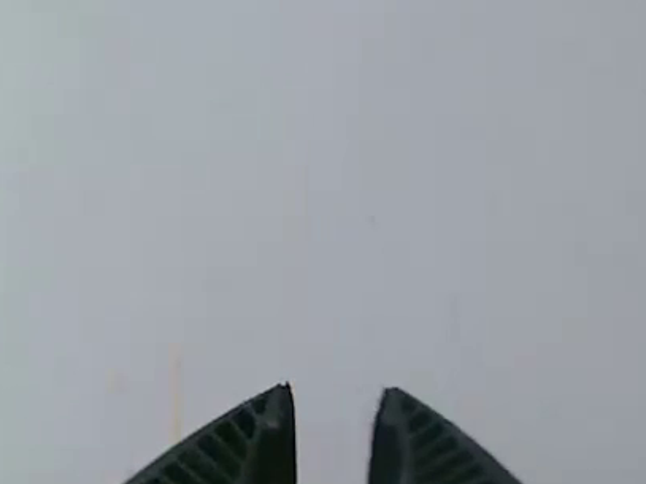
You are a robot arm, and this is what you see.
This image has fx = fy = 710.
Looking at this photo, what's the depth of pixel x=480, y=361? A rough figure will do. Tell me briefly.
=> Relative to the camera, pixel x=480, y=361 sits at a depth of 36 centimetres.
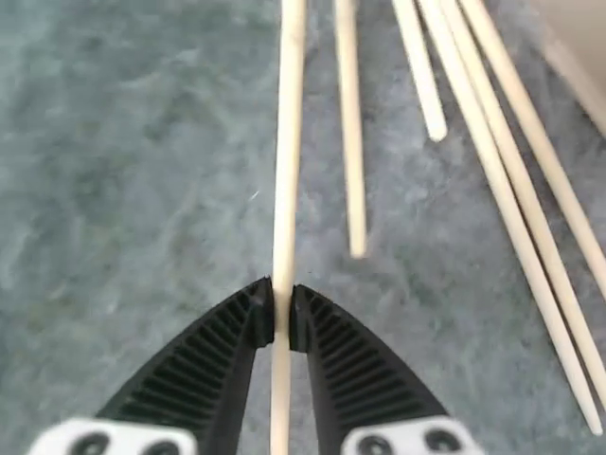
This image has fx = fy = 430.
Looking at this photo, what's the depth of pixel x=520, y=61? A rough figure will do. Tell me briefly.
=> Relative to the camera, pixel x=520, y=61 sits at a depth of 14 centimetres.
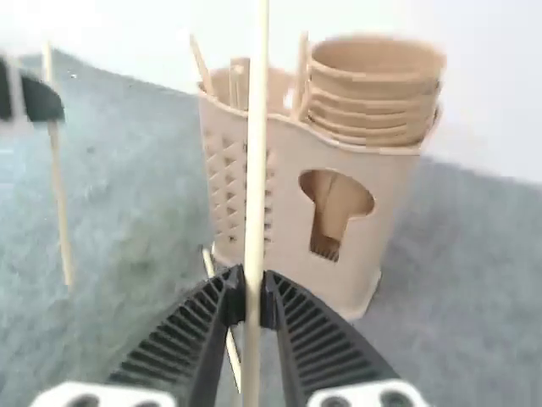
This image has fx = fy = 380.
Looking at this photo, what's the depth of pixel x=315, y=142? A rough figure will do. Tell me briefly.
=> Relative to the camera, pixel x=315, y=142 sits at a depth of 21 centimetres.
